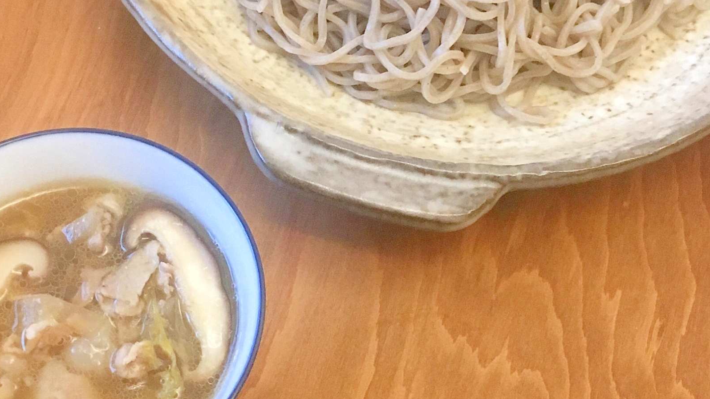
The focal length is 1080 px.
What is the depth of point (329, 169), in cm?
33.4
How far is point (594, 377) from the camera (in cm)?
35.5
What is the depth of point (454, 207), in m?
0.331
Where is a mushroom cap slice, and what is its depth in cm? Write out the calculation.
Location: (191, 284)
Endpoints: (157, 207), (223, 362)
Apparent size = sqrt((223 - 157)^2 + (362 - 207)^2) = 168 px
Physical size: about 4.8 cm
Distance = focal length * physical size / apparent size = 1080 * 4.8 / 168 = 30.9 cm
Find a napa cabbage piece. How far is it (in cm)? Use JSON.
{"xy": [168, 357], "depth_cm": 29.8}
